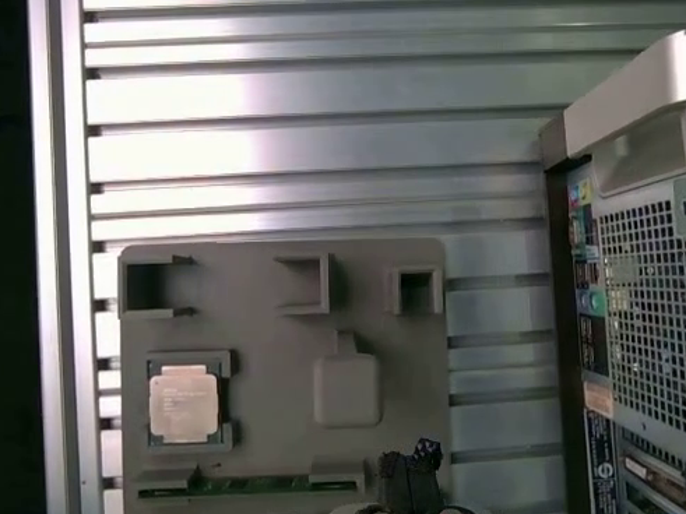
[request] Judging from the image, how far is the fixture @ 275,323 from pixel 183,404?
[reply] approx. 77 mm
[request] distance camera the fixture @ 275,323
[reply] approx. 374 mm
[request] Estimate the camera's range to pixel 424,295.
[reply] approx. 363 mm
